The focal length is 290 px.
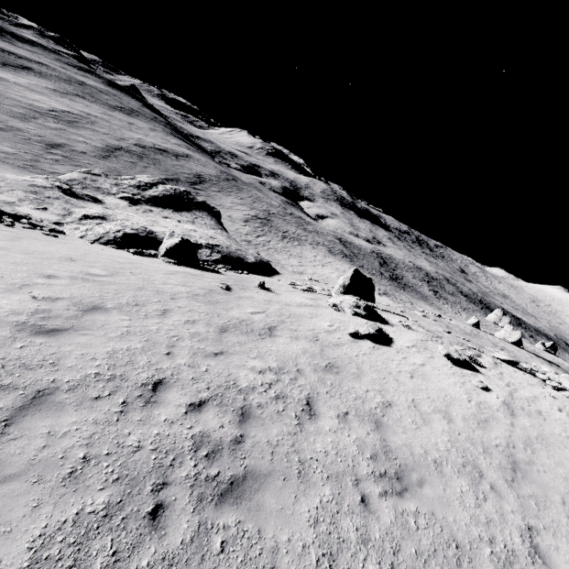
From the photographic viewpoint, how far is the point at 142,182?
4033 centimetres

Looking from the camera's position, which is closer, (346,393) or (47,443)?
(47,443)

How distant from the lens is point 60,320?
7924 mm

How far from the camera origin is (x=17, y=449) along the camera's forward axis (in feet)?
14.9

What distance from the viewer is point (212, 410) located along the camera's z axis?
6.77m

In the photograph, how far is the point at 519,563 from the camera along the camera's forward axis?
6.17 meters

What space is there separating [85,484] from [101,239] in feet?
60.9

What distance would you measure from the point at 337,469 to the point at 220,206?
62.0m

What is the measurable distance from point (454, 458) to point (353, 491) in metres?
3.95

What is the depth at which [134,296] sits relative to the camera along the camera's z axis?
35.8 ft

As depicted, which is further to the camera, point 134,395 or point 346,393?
point 346,393

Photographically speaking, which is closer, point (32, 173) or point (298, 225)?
point (32, 173)

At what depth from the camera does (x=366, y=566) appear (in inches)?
198

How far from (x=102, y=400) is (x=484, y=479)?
9673mm

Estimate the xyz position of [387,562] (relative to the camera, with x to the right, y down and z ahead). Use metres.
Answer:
(1.82, 4.91, 5.22)

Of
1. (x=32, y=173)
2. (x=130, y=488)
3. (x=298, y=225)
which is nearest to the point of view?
(x=130, y=488)

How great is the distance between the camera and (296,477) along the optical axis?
606 cm

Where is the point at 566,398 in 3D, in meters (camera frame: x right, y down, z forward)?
(12.52, 5.04, 13.15)

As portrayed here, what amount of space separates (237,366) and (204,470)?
3540 millimetres

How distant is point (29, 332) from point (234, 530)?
6.45 m

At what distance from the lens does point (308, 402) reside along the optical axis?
27.5 ft

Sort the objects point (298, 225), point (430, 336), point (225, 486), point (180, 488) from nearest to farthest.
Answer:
point (180, 488)
point (225, 486)
point (430, 336)
point (298, 225)

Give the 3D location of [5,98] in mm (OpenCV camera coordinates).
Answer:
(-57777, -38473, 59930)
